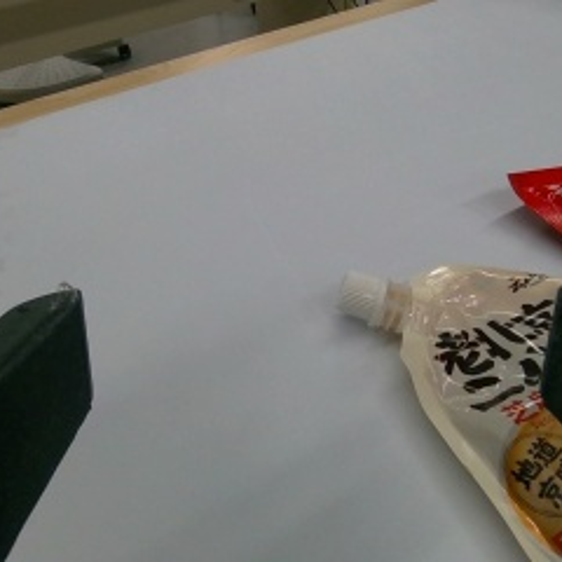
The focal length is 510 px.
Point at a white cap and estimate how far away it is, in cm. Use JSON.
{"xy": [364, 286], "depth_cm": 19.8}
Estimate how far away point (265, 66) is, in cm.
40.7
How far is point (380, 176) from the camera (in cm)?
28.6
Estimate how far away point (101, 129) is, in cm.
35.5
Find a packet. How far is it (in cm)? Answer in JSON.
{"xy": [469, 314], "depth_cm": 20.3}
